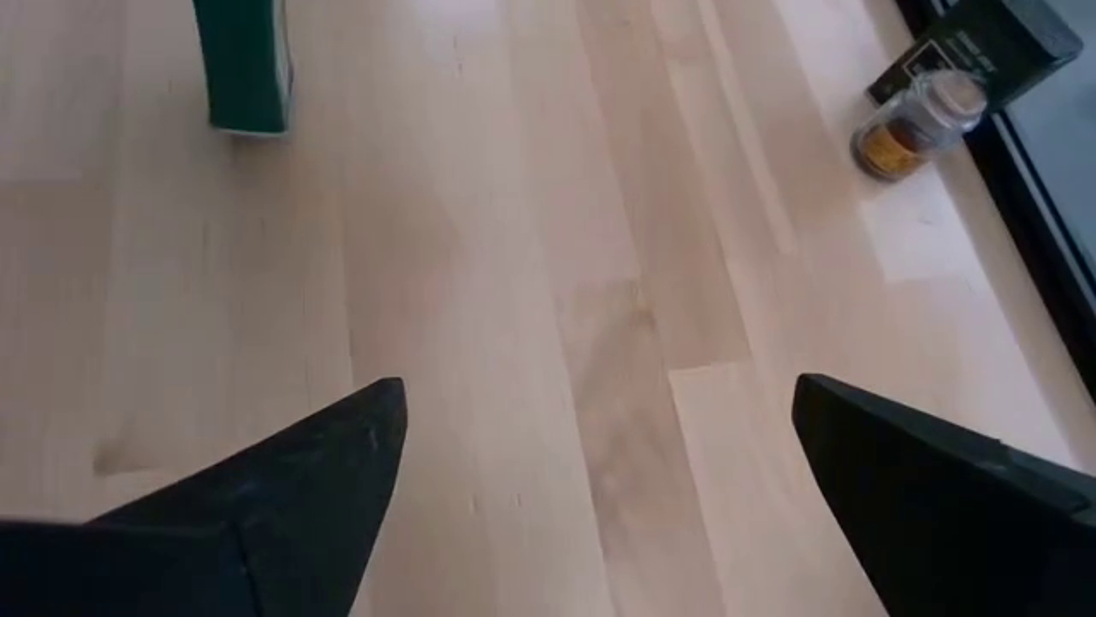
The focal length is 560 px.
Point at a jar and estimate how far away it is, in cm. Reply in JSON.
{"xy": [922, 120], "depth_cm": 28.9}
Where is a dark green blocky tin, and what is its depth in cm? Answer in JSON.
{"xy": [242, 24], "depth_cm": 20.8}
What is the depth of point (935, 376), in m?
0.29
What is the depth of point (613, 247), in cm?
28.0
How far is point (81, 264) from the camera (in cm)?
23.2
